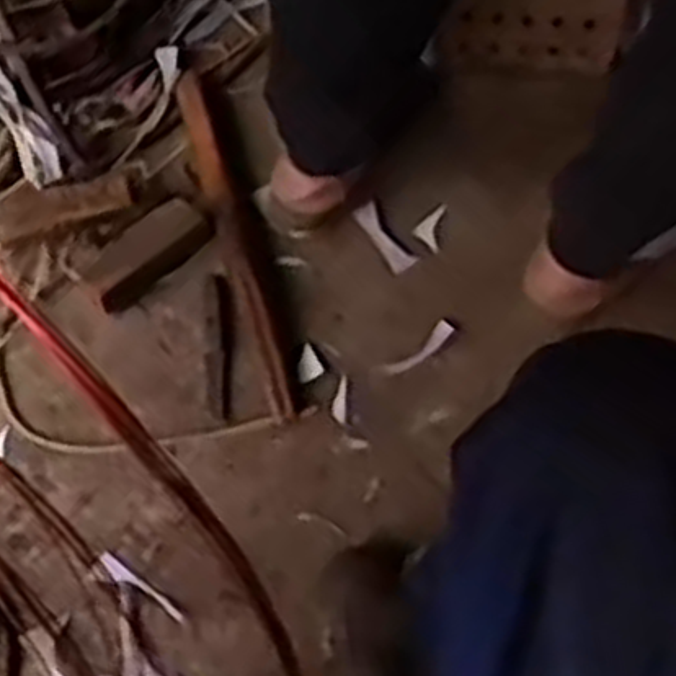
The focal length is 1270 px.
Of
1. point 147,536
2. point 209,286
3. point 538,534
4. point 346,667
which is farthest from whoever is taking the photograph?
point 209,286

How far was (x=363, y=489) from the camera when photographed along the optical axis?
1067 mm

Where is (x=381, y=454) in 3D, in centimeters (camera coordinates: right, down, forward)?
(3.5, 9.7, 108.0)

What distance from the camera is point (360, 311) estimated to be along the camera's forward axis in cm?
117.6

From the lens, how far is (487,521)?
0.594 m

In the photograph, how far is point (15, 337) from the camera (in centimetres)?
113.6

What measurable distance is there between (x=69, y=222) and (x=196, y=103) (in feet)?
0.593

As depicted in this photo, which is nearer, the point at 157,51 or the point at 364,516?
the point at 364,516

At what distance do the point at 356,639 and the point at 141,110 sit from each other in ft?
1.964

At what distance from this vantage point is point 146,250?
44.92 inches

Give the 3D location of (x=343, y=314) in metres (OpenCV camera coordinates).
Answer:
(0.005, -0.022, 1.172)

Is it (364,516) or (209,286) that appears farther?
(209,286)

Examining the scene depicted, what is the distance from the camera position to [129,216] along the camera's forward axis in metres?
1.183

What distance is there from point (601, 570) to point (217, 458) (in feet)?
1.762

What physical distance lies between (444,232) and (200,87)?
29.4cm

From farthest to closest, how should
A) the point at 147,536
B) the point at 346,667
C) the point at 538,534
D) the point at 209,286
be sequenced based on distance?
1. the point at 209,286
2. the point at 147,536
3. the point at 346,667
4. the point at 538,534

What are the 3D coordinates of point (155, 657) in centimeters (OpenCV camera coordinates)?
(-14.1, 24.5, 99.4)

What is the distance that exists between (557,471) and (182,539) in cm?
51.4

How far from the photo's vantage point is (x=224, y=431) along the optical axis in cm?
108.1

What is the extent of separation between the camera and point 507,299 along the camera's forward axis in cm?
113.2

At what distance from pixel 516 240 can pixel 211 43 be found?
0.406 meters

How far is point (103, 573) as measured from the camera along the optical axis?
1.007 m

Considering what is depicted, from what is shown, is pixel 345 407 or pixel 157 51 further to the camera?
pixel 157 51
